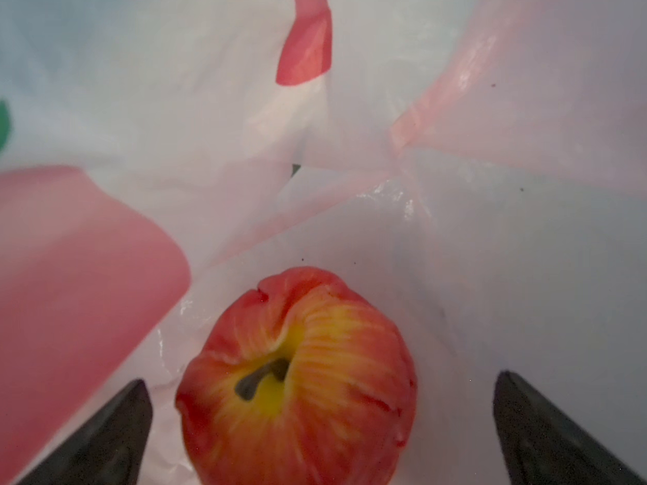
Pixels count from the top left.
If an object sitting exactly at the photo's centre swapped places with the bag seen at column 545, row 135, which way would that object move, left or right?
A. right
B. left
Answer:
A.
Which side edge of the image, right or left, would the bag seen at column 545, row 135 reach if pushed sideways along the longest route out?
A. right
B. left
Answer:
B.
